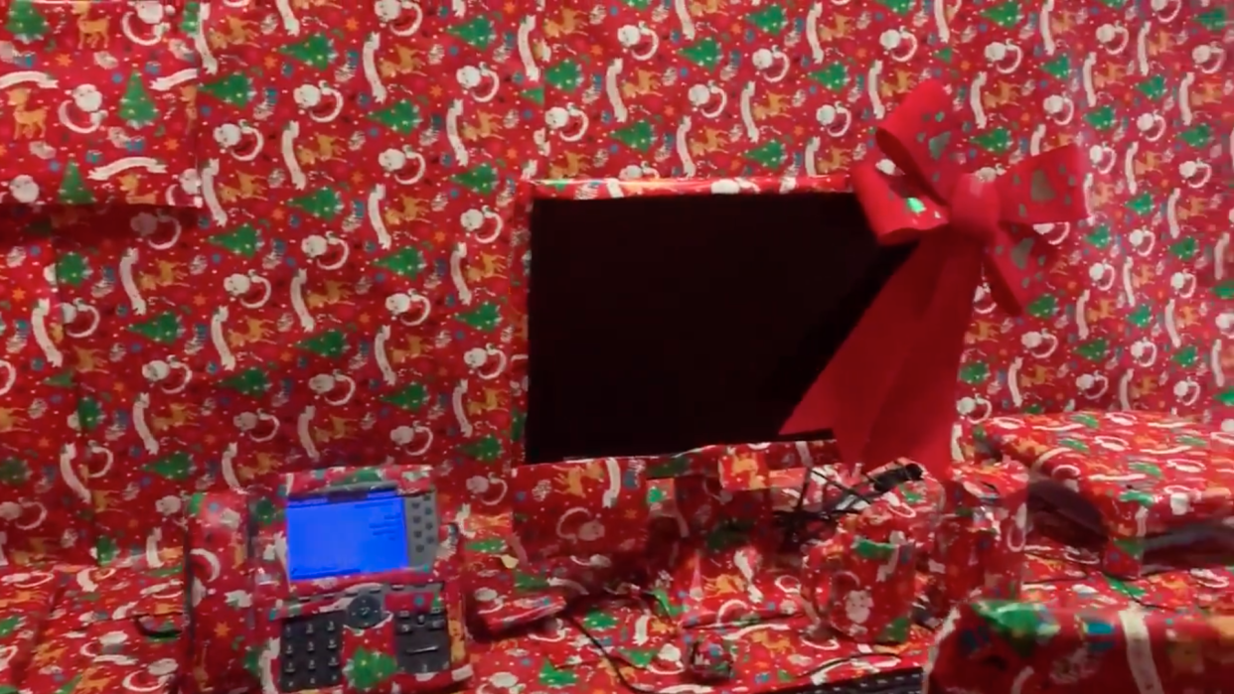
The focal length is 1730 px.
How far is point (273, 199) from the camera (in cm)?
188.5
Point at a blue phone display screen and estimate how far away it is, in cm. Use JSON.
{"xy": [346, 536], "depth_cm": 168.0}
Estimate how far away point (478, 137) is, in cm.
193.3
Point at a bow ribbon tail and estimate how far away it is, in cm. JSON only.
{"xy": [931, 363], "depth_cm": 180.4}
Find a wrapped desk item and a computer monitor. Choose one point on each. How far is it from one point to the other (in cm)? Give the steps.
Wrapped desk item: pixel (867, 572), depth ≈ 172.6 cm
Computer monitor: pixel (689, 315), depth ≈ 173.9 cm
Offset in the image plane ≈ 31.4 cm
Depth offset = 173.9 − 172.6 = 1.3 cm
Total distance = √(offset in the image plane² + depth offset²) = √(31.4² + 1.3²) = 31.4 cm
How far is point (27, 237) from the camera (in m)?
1.828
